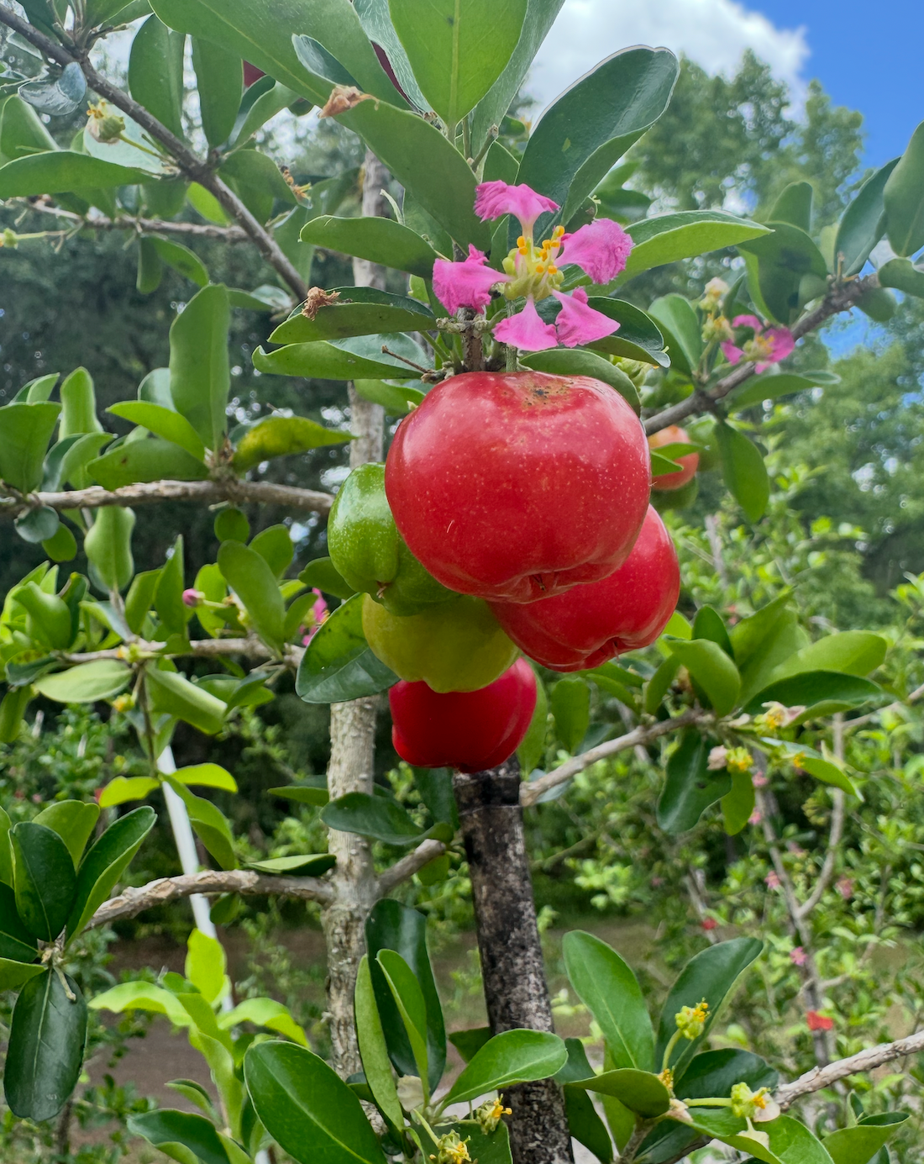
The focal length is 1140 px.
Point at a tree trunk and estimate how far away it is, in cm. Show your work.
Pixel: (350, 737)
Opposite edges: (343, 1072), (371, 157)
Apparent size = √((371 − 343)² + (1072 − 157)²) = 915 px
Physical size ≈ 14.9 cm
Distance from the camera = focal length × physical size ÷ apparent size = 1140 × 14.9 ÷ 915 = 18.6 cm
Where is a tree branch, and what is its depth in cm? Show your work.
Pixel: (210, 888)
Opposite edges: (93, 913), (326, 882)
Apparent size = √((326 − 93)² + (913 − 882)²) = 235 px
Physical size ≈ 3.1 cm
Distance from the camera = focal length × physical size ÷ apparent size = 1140 × 3.1 ÷ 235 = 15.0 cm
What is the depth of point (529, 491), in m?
0.107
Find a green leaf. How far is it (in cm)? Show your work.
Pixel: (417, 957)
Opposite edges: (389, 898), (431, 1090)
Apparent size = √((431 − 389)² + (1090 − 898)²) = 197 px
Physical size ≈ 2.6 cm
Distance from the camera = focal length × physical size ÷ apparent size = 1140 × 2.6 ÷ 197 = 15.0 cm
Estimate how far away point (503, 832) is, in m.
0.157
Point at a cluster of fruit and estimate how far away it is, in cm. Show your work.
Pixel: (503, 553)
Opposite edges: (416, 762), (576, 378)
Apparent size = √((576 − 416)² + (762 − 378)²) = 416 px
Physical size ≈ 4.2 cm
Distance from the camera = focal length × physical size ÷ apparent size = 1140 × 4.2 ÷ 416 = 11.5 cm
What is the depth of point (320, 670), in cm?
15.1
